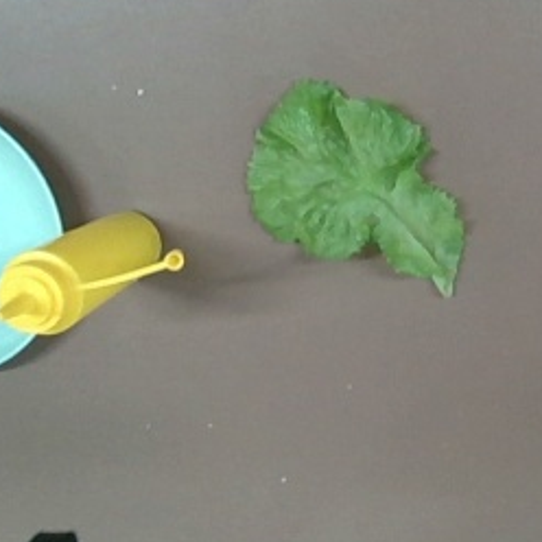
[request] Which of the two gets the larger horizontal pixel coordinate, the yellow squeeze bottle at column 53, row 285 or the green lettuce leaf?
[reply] the green lettuce leaf
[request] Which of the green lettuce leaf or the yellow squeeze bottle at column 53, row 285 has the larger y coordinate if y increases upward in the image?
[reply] the green lettuce leaf
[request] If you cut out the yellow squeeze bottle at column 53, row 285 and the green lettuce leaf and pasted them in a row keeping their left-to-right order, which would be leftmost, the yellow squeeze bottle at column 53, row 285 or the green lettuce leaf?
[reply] the yellow squeeze bottle
